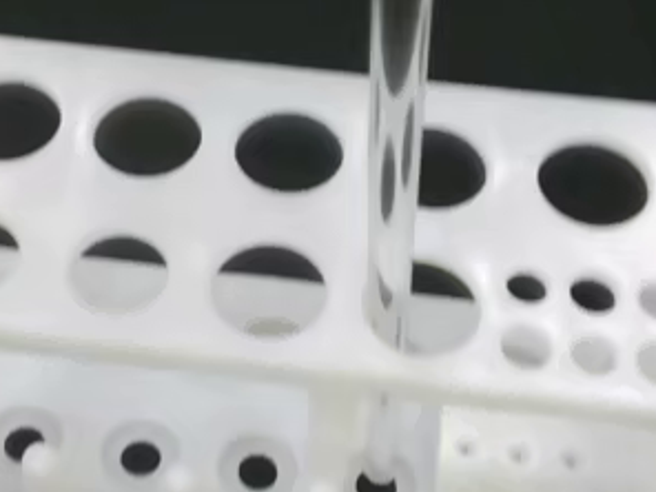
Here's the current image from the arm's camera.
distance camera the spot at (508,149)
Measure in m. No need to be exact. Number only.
0.27

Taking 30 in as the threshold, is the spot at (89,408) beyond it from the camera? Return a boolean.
false

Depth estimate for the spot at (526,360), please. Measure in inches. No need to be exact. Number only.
10

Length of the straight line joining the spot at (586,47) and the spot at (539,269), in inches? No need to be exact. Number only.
7

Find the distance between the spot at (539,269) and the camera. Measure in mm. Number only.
255

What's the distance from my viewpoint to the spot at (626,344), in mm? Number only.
248

